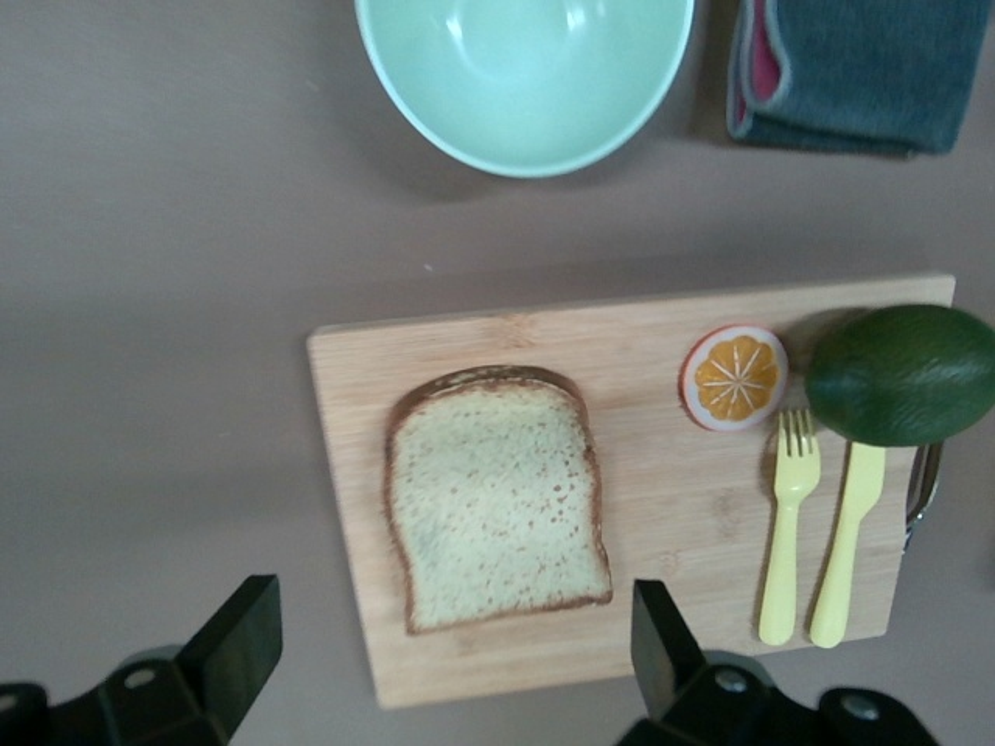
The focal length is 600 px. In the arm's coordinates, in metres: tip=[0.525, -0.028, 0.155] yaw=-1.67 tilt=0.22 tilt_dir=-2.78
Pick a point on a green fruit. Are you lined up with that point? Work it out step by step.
Green fruit: at (899, 376)
Where the gripper would land: (447, 407)
Offset right in the picture ≈ 0.197 m
Offset up in the picture ≈ 0.024 m
Picture right, in the arm's axes = (cos(yaw), sin(yaw)) = (cos(-1.67), sin(-1.67)) = (-0.099, -0.995)
Picture up, in the arm's axes = (-sin(yaw), cos(yaw)) = (0.995, -0.099)
Move = offset right × picture right + offset up × picture up = 0.197 × (-0.099, -0.995) + 0.024 × (0.995, -0.099) = (0.004, -0.198) m
New position = tip + move = (0.525, -0.028) + (0.004, -0.198) = (0.529, -0.226) m
Distance to move = √(0.004² + (-0.198)²) = 0.198 m
Lined up (within 0.02 m)? 0.198 ≥ 0.02, so no
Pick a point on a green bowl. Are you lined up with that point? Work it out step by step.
Green bowl: at (523, 86)
Where the gripper would land: (447, 407)
Offset right in the picture ≈ 0.039 m
Offset up in the picture ≈ 0.147 m
Picture right, in the arm's axes = (cos(yaw), sin(yaw)) = (cos(-1.67), sin(-1.67)) = (-0.099, -0.995)
Picture up, in the arm's axes = (-sin(yaw), cos(yaw)) = (0.995, -0.099)
Move = offset right × picture right + offset up × picture up = 0.039 × (-0.099, -0.995) + 0.147 × (0.995, -0.099) = (0.142, -0.053) m
New position = tip + move = (0.525, -0.028) + (0.142, -0.053) = (0.667, -0.081) m
Distance to move = √(0.142² + (-0.053)²) = 0.152 m
Lined up (within 0.02 m)? 0.152 ≥ 0.02, so no
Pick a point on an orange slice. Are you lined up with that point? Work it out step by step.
Orange slice: at (734, 376)
Where the gripper would land: (447, 407)
Offset right in the picture ≈ 0.148 m
Offset up in the picture ≈ 0.010 m
Picture right, in the arm's axes = (cos(yaw), sin(yaw)) = (cos(-1.67), sin(-1.67)) = (-0.099, -0.995)
Picture up, in the arm's axes = (-sin(yaw), cos(yaw)) = (0.995, -0.099)
Move = offset right × picture right + offset up × picture up = 0.148 × (-0.099, -0.995) + 0.010 × (0.995, -0.099) = (-0.005, -0.148) m
New position = tip + move = (0.525, -0.028) + (-0.005, -0.148) = (0.520, -0.176) m
Distance to move = √((-0.005)² + (-0.148)²) = 0.148 m
Lined up (within 0.02 m)? 0.148 ≥ 0.02, so no
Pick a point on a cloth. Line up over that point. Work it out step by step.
Cloth: at (872, 76)
Where the gripper would land: (447, 407)
Offset right in the picture ≈ 0.188 m
Offset up in the picture ≈ 0.148 m
Picture right, in the arm's axes = (cos(yaw), sin(yaw)) = (cos(-1.67), sin(-1.67)) = (-0.099, -0.995)
Picture up, in the arm's axes = (-sin(yaw), cos(yaw)) = (0.995, -0.099)
Move = offset right × picture right + offset up × picture up = 0.188 × (-0.099, -0.995) + 0.148 × (0.995, -0.099) = (0.129, -0.202) m
New position = tip + move = (0.525, -0.028) + (0.129, -0.202) = (0.654, -0.230) m
Distance to move = √(0.129² + (-0.202)²) = 0.240 m
Lined up to begin with (within 0.02 m)? 0.240 ≥ 0.02, so no
